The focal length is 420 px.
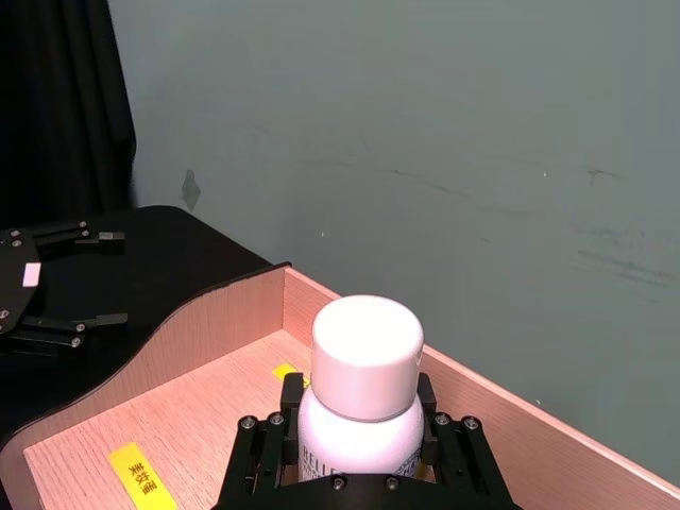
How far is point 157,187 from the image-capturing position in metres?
0.845

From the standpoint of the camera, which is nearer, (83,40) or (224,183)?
(224,183)

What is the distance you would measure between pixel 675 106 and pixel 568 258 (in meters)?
0.120

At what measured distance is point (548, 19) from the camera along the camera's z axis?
29.3cm

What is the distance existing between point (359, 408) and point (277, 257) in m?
0.501

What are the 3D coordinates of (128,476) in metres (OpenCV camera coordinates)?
(-0.104, 0.110, 0.206)

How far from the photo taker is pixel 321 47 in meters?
0.448

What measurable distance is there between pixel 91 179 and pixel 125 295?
1.523 feet

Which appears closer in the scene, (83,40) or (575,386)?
(575,386)

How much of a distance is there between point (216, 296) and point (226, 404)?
0.219 feet

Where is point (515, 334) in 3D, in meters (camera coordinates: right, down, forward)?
(0.160, 0.071, 0.374)

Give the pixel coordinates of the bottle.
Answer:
[369, 340]

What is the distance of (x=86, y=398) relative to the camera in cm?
23.0

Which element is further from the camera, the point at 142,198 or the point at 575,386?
the point at 142,198

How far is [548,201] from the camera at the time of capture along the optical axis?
325mm

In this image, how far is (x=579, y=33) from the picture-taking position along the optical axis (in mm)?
283

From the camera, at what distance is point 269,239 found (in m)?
0.613

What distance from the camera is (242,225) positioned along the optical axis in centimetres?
65.4
